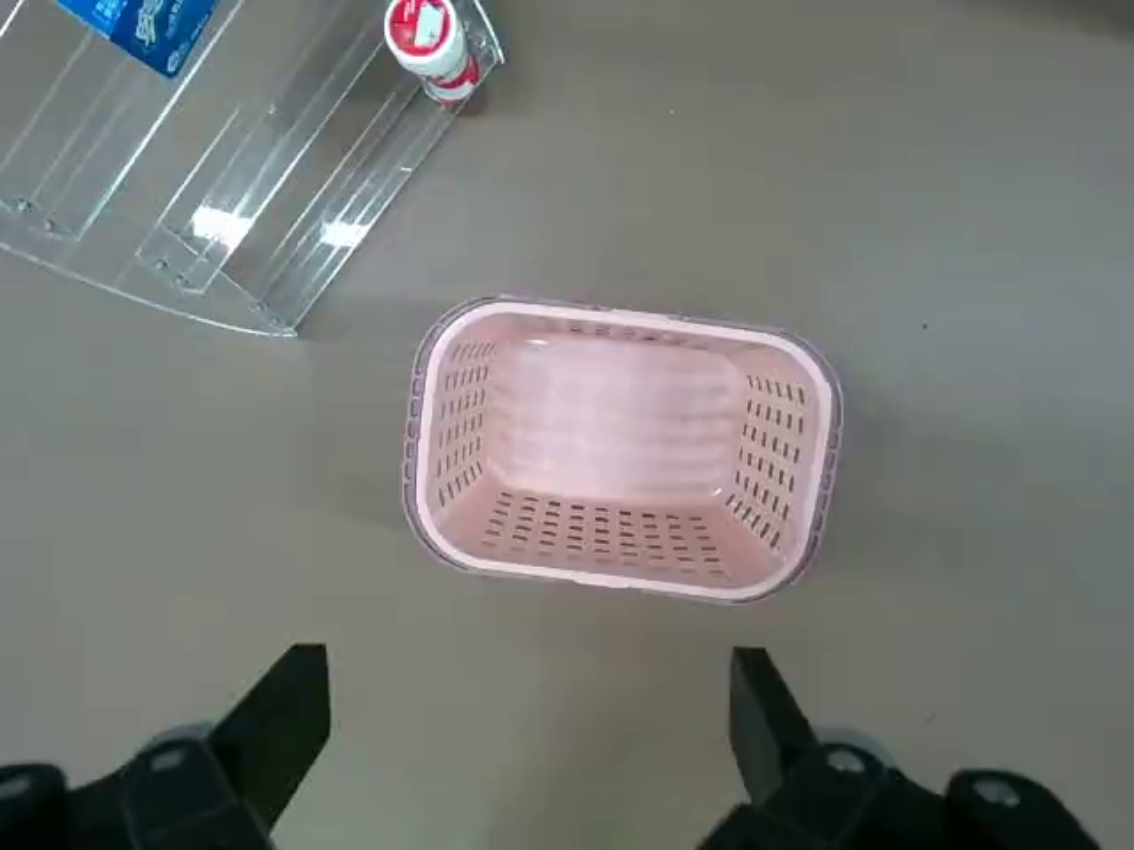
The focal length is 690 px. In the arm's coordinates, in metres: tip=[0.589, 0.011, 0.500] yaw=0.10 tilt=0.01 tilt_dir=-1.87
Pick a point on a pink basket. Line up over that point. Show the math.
Pink basket: pixel (603, 532)
Going straight down, the gripper lands at: (571, 418)
Error right in the image: about 0.028 m
Error up in the image: about -0.090 m
Image right, in the arm's axes = (cos(yaw), sin(yaw)) = (cos(0.10), sin(0.10)) = (0.995, 0.100)
Image up, in the arm's axes = (-sin(yaw), cos(yaw)) = (-0.100, 0.995)
Move = error right * image right + error up * image up = 0.028 * (0.995, 0.100) + (-0.090) * (-0.100, 0.995) = (0.037, -0.087) m
Goal = tip + move = (0.589, 0.011) + (0.037, -0.087) = (0.626, -0.076) m
Length of the move = sqrt(0.037^2 + (-0.087)^2) = 0.095 m
Lined up to begin with (within 0.02 m)? 0.095 >= 0.02, so no
